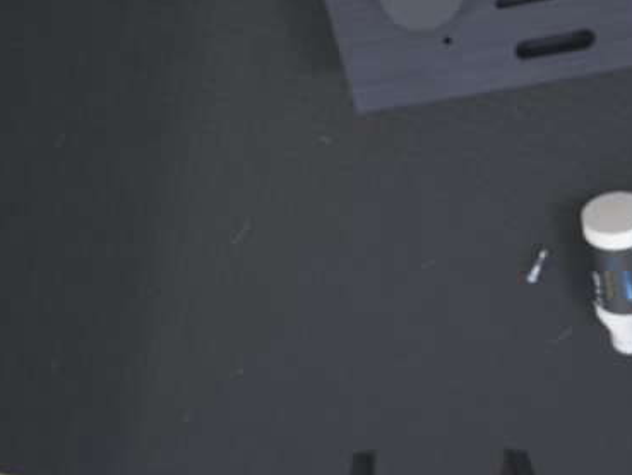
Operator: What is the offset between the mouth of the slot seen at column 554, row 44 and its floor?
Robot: 13 mm
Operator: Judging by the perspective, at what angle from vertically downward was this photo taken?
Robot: 42°
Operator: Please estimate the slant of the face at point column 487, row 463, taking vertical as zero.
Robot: 90°
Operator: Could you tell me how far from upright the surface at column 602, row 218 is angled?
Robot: 0°
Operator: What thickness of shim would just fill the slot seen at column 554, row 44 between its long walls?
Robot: 12 mm
